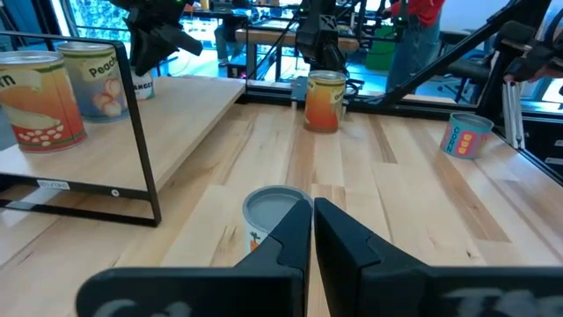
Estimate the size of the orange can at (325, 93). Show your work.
Physical span: about 10.6 cm
Edges: (321, 131), (328, 71)
Span in pixels = sqrt((328 - 321)^2 + (131 - 71)^2) = 60 px
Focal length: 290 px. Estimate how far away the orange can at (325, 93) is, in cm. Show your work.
Distance from the camera = focal length * physical span / span in pixels = 290 * 10.6 / 60 = 51.2 cm
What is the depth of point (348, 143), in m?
0.50
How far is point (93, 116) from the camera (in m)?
0.40
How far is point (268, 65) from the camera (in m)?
2.54
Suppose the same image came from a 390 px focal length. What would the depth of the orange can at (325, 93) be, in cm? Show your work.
Distance from the camera = focal length * physical span / span in pixels = 390 * 10.6 / 60 = 68.9 cm
